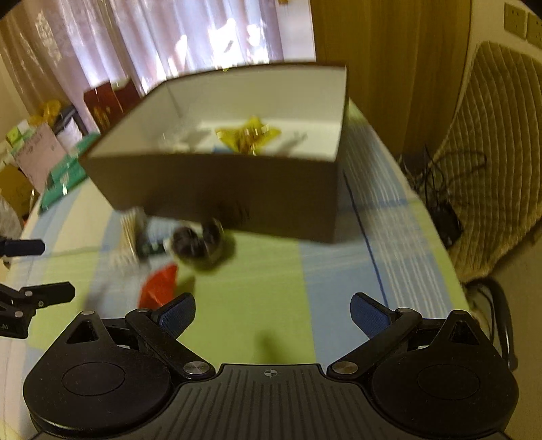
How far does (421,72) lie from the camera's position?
1.736 ft

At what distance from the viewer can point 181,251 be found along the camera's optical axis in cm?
24.9

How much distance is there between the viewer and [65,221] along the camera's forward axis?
0.376 meters

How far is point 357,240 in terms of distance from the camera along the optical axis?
265mm

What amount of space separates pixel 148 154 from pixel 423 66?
2.469 feet

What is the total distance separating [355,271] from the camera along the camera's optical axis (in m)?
0.244

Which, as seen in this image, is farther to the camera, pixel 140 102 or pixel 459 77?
pixel 459 77

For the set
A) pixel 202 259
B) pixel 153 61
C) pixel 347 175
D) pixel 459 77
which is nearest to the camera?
pixel 202 259

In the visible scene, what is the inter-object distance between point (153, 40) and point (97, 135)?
38.38 inches

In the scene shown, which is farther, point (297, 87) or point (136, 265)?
point (297, 87)

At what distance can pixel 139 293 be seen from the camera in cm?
26.7

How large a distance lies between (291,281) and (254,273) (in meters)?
0.040

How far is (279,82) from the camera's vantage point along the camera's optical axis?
1.167 ft

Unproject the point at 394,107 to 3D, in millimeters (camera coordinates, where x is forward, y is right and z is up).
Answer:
(634, 373, 384)

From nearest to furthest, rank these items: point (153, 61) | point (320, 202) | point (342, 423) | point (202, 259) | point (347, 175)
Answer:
point (342, 423) < point (320, 202) < point (202, 259) < point (347, 175) < point (153, 61)

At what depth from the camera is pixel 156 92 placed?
38.0 centimetres

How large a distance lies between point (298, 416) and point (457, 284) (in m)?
0.254

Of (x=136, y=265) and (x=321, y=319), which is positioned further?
(x=136, y=265)

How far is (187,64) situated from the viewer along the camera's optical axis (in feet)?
3.824

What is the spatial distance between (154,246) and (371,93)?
672 mm

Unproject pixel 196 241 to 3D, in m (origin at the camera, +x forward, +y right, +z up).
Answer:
(0.253, -0.077, -0.008)

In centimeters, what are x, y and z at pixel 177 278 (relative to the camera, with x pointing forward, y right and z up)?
(27.2, -10.7, -5.1)

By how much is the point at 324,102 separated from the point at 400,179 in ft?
0.574
